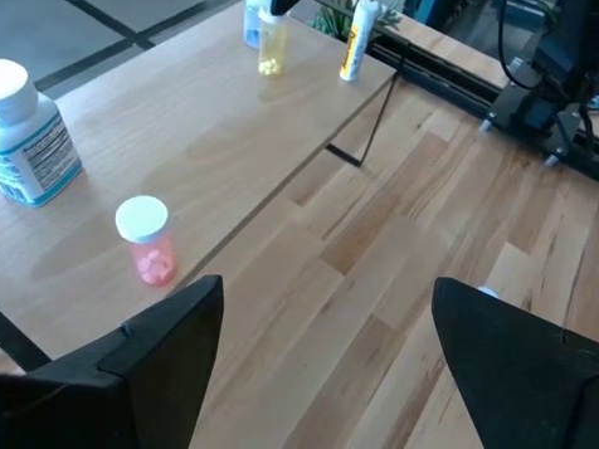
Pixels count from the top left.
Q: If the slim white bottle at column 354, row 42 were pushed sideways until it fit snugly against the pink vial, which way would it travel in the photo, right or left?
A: left
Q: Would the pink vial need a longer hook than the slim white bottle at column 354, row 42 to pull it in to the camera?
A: no
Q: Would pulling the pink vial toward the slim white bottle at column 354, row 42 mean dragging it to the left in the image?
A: no
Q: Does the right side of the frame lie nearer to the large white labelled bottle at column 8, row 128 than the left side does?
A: no
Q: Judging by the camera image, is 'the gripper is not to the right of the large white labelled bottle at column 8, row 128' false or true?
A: false
